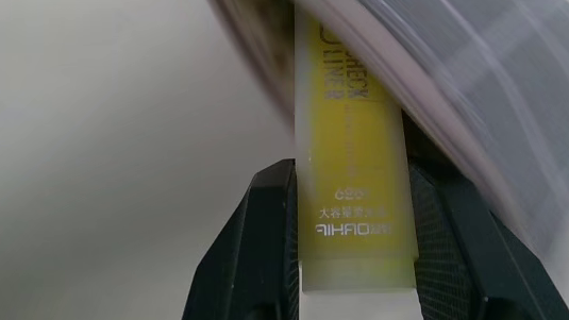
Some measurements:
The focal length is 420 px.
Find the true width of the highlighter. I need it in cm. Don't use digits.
Two centimetres.

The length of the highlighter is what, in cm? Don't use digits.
Five centimetres.

